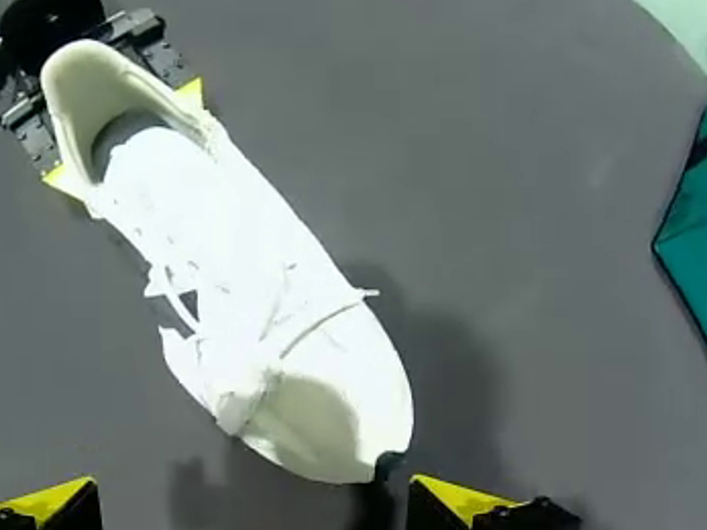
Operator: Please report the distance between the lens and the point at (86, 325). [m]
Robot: 0.249 m.
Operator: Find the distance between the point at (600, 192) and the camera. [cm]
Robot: 32.0 cm.
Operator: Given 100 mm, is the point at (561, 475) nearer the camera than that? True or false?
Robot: False.
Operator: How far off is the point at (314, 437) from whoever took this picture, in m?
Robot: 0.189 m.
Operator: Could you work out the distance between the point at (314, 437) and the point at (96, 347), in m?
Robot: 0.165 m.
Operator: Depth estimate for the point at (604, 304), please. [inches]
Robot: 11.5 in.
